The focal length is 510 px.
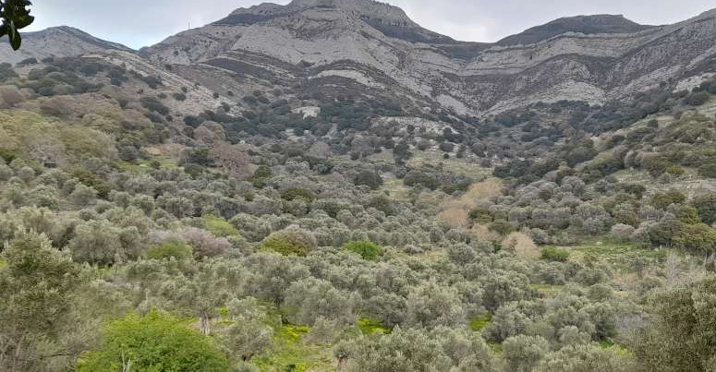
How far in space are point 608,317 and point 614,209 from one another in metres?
39.8

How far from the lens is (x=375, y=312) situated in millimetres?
43661

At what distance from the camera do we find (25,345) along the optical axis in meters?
18.6

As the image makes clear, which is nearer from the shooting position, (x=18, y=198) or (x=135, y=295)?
(x=135, y=295)

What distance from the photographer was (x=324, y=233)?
226ft

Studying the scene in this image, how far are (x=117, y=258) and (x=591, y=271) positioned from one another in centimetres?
4928

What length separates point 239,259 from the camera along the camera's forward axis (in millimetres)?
50971

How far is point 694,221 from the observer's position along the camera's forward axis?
219ft

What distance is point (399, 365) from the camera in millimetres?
22137

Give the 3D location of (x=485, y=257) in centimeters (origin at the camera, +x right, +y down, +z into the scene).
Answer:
(1670, 928, 6420)

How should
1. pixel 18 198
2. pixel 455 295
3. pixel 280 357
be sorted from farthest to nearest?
pixel 18 198
pixel 455 295
pixel 280 357

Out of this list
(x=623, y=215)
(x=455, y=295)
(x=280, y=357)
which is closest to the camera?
(x=280, y=357)

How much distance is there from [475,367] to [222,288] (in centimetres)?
1868

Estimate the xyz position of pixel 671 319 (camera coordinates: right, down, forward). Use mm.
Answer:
(11260, 4810, 16996)

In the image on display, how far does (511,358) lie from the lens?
35470 mm

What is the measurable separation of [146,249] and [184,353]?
91.9 feet

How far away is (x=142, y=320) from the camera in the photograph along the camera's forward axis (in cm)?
2702

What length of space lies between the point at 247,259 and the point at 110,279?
47.8 ft

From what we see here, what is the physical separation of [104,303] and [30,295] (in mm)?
2685

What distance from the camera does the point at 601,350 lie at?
26933 millimetres

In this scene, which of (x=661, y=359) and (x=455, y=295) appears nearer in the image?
(x=661, y=359)

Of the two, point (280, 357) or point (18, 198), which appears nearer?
point (280, 357)

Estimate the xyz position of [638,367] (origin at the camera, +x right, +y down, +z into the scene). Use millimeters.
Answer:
(10810, 6998, 18238)
